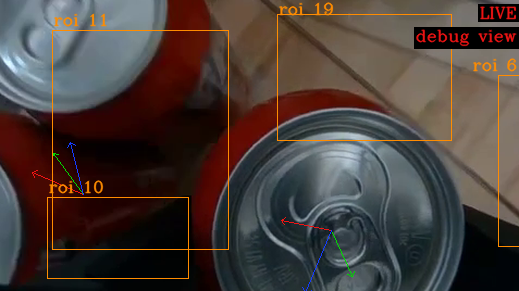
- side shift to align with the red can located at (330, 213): 0.2 centimetres to the right.
